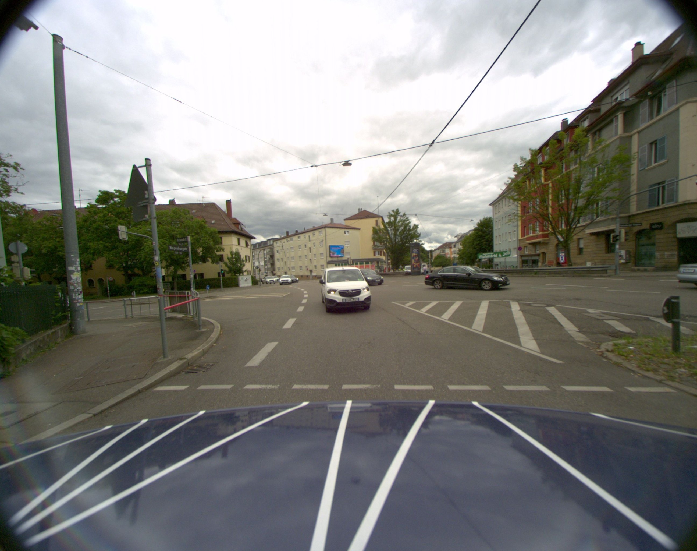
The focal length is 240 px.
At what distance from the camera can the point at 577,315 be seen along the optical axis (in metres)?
7.46

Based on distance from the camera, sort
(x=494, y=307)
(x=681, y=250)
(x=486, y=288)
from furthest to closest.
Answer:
(x=681, y=250)
(x=486, y=288)
(x=494, y=307)

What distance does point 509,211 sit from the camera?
46.4 m

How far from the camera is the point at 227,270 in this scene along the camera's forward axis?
40.5 metres

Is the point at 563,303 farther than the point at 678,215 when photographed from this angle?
No

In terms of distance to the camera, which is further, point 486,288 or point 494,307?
point 486,288

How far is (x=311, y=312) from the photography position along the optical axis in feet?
35.2

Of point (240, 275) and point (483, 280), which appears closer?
point (483, 280)

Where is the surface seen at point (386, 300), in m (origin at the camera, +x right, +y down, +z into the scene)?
(1.98, 1.21, 13.09)

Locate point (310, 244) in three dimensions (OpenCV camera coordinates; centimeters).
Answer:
(-1049, -889, 6478)

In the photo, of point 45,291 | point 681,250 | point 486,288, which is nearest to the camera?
point 45,291

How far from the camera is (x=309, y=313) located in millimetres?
10450

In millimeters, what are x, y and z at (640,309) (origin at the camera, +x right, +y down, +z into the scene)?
(9137, 982, 7703)

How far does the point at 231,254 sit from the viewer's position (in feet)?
126

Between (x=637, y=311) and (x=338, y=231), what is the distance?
183 feet

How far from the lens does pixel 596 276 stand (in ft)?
57.2

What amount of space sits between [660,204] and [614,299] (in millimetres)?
17111

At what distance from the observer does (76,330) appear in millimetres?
7665

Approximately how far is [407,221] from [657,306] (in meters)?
32.6

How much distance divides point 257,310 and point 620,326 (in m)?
13.0

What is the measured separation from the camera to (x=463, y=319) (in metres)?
7.80

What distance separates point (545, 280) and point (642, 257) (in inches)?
391

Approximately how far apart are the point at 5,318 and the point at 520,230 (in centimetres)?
5244
